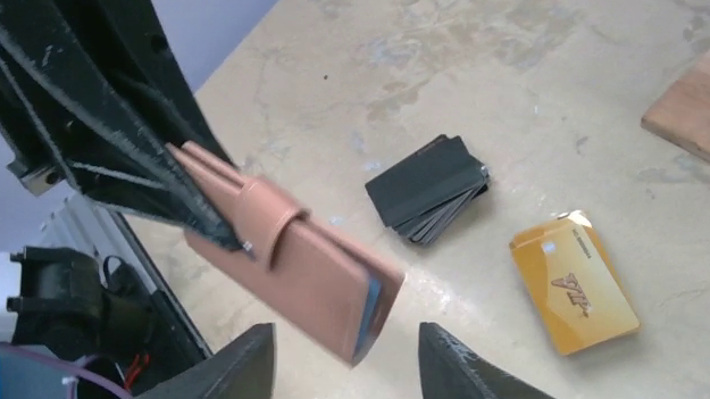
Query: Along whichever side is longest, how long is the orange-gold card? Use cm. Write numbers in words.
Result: nine centimetres
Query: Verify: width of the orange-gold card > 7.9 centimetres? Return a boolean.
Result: false
